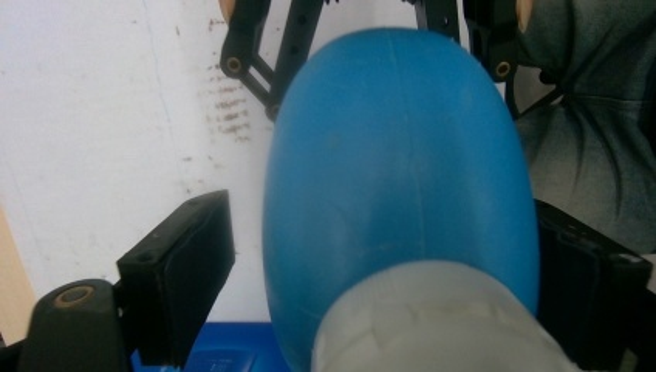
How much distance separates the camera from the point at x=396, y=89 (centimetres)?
About 7.1 centimetres.
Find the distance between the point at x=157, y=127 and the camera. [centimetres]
31.4 centimetres from the camera.
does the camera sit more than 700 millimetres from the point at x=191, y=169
no
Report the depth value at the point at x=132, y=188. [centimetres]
33.3 centimetres.
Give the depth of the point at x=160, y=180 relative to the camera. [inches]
It's 12.9 inches away.
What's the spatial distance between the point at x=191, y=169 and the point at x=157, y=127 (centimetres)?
Close to 4.9 centimetres.
